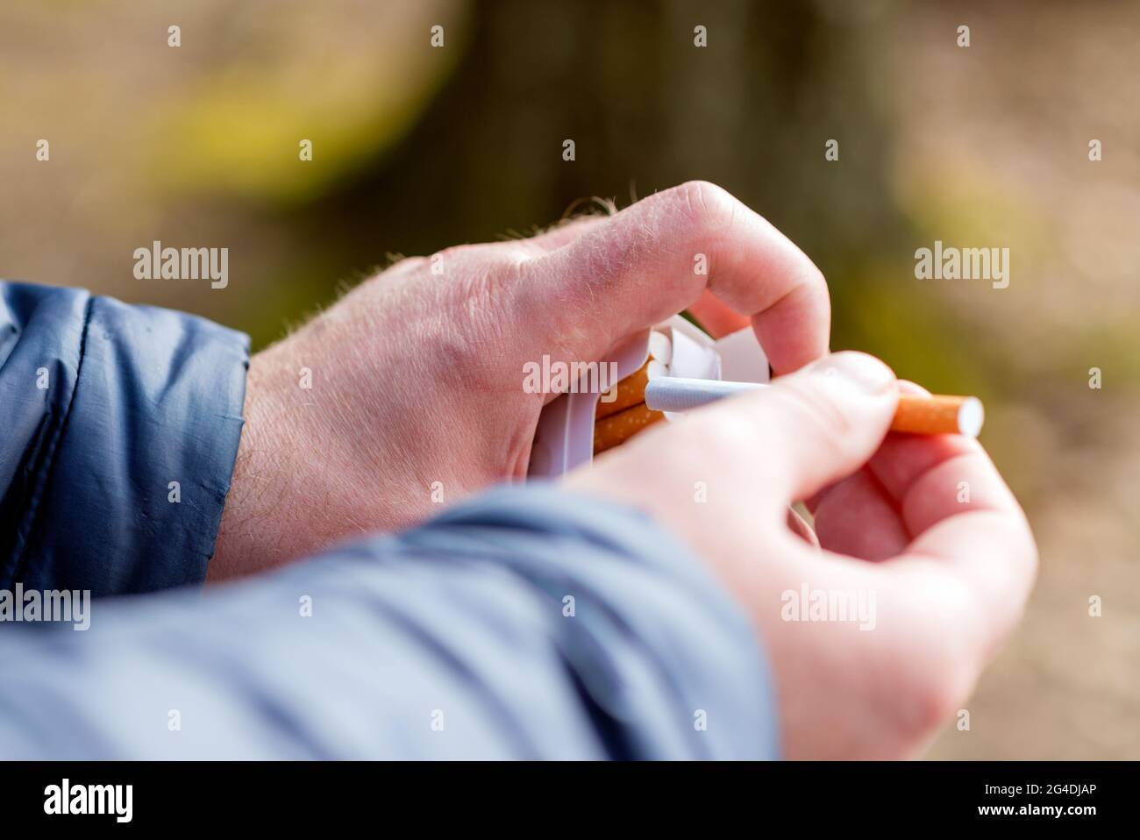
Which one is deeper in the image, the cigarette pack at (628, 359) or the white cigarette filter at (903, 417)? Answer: The cigarette pack
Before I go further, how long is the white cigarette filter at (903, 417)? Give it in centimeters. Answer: Approx. 7.0 cm
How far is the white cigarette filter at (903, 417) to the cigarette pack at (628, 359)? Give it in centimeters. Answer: Approx. 10.2 cm
